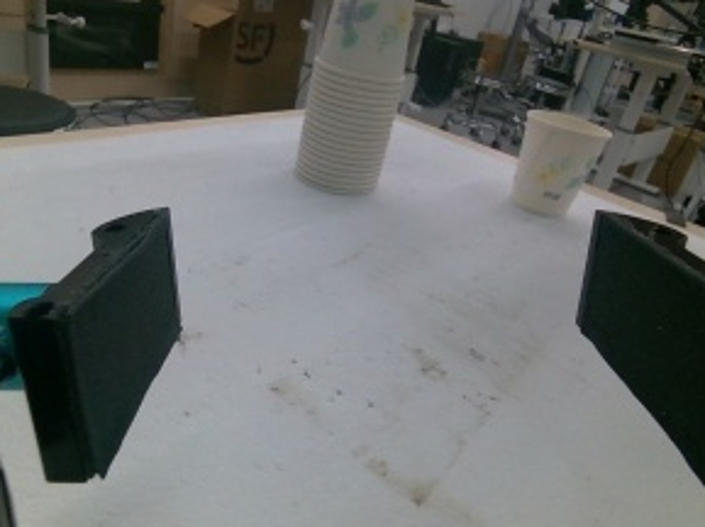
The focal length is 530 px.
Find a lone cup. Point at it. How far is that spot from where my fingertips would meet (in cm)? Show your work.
Where the fingertips would meet: at (377, 268), depth ~ 11.4 cm
Lone cup: at (557, 162), depth ~ 45.2 cm
Forward = object depth - fingertip depth = 45.2 - 11.4 = 33.8 cm
Right of the fingertips ~ 18.3 cm
Down from the fingertips ~ -6.9 cm
Straight-line distance = sqrt(forward**2 + right**2 + down**2) = sqrt(33.8**2 + 18.3**2 + (-6.9)**2) = 39.1 cm
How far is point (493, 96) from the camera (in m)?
3.85
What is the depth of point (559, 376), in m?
0.27
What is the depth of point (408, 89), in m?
2.89
